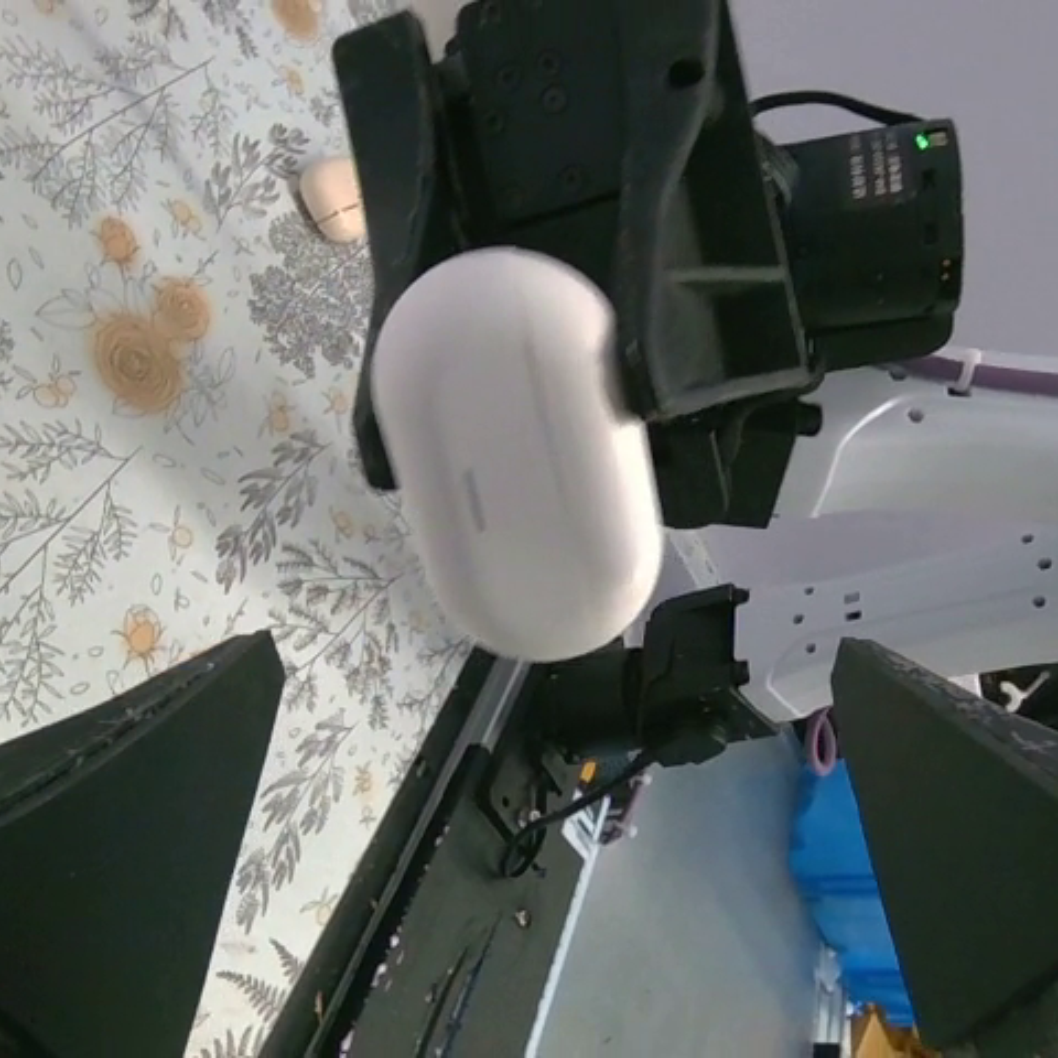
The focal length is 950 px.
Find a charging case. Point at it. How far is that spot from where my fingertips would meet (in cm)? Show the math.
Where the fingertips would meet: at (550, 658), depth ≈ 14.9 cm
Charging case: at (516, 446), depth ≈ 14.1 cm
Ahead = object depth - fingertip depth = 14.1 - 14.9 = -0.8 cm
Right of the fingertips ≈ -0.5 cm
Down from the fingertips ≈ -3.2 cm
Straight-line distance = sqrt(ahead^2 + right^2 + down^2) = sqrt((-0.8)^2 + (-0.5)^2 + (-3.2)^2) = 3.3 cm
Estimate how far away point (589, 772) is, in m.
0.62
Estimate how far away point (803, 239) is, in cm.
27.2
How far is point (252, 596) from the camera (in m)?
0.43
